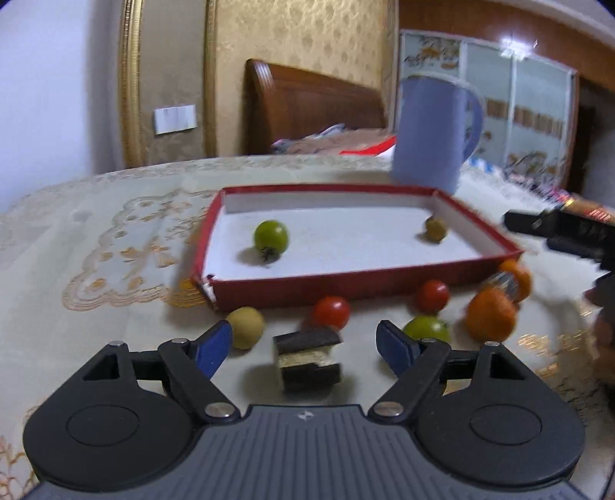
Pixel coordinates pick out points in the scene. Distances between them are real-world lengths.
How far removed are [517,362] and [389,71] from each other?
130.81 inches

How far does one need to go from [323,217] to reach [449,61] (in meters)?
3.756

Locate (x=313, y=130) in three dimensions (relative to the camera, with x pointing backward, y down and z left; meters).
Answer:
(-1.526, -0.712, -0.055)

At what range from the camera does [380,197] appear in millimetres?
393

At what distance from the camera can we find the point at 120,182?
0.497m

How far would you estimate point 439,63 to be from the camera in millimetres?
2733

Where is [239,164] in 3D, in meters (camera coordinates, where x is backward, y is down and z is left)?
(-0.599, -0.200, 0.142)

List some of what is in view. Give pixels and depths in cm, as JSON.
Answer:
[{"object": "blurred orange", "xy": [490, 314], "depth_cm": 17.6}, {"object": "red-walled box", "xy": [346, 287], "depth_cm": 21.1}, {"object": "blue kettle", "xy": [434, 135], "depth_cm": 46.7}, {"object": "green tomato", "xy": [427, 328], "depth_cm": 16.3}, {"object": "yellowish round fruit", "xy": [246, 327], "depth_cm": 17.4}, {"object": "brown longan", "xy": [435, 230], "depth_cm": 31.3}]

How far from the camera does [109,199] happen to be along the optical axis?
0.416 metres

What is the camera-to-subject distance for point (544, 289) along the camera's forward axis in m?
0.243

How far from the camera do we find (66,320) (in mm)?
176

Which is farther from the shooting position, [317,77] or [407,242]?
[317,77]

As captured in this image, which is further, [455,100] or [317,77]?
[317,77]

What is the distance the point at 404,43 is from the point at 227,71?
315.5 centimetres

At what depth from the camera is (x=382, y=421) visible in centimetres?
5.7

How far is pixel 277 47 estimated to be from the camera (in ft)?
3.983

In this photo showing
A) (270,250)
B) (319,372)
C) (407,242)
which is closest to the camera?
(319,372)

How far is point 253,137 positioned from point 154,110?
0.547m
